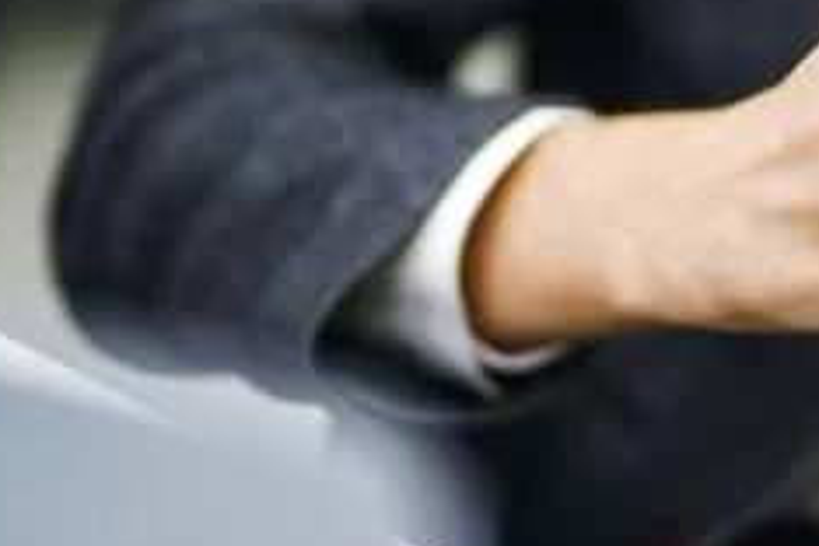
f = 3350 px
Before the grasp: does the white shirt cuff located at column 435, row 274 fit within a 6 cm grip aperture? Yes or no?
no
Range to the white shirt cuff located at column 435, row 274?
0.922 m
